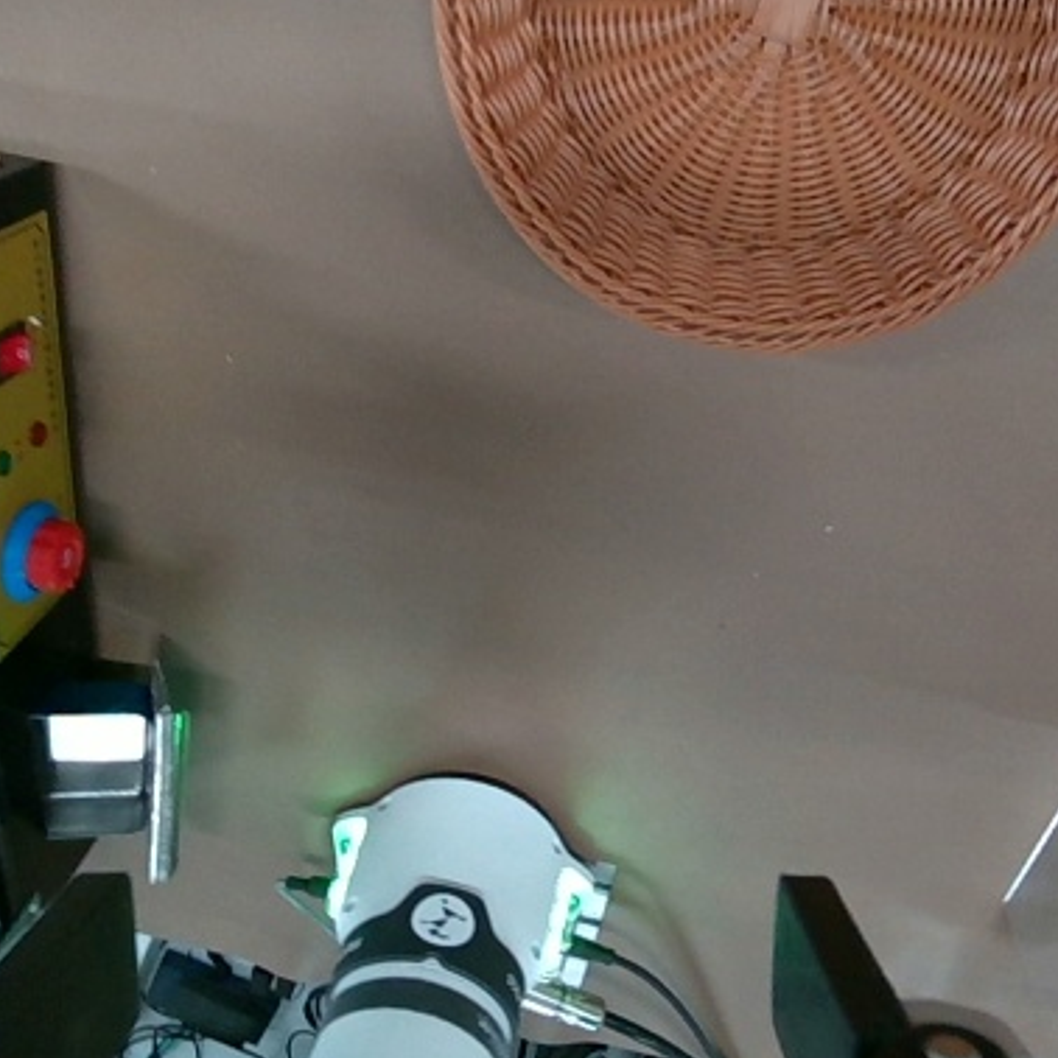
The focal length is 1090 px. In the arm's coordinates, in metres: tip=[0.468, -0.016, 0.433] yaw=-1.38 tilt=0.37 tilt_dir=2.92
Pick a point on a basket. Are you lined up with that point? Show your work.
Basket: pixel (818, 54)
Spot straight below the gripper: (646, 243)
Offset right in the image ≈ 0.073 m
Offset up in the image ≈ 0.081 m
Image right, in the arm's axes = (cos(yaw), sin(yaw)) = (cos(-1.38), sin(-1.38)) = (0.190, -0.982)
Image up, in the arm's axes = (-sin(yaw), cos(yaw)) = (0.982, 0.190)
Move = offset right × image right + offset up × image up = 0.073 × (0.190, -0.982) + 0.081 × (0.982, 0.190) = (0.093, -0.056) m
Goal = tip + move = (0.468, -0.016) + (0.093, -0.056) = (0.561, -0.072) m
Length of the move = √(0.093² + (-0.056)²) = 0.109 m
Lined up (within 0.02 m)? 0.109 ≥ 0.02, so no
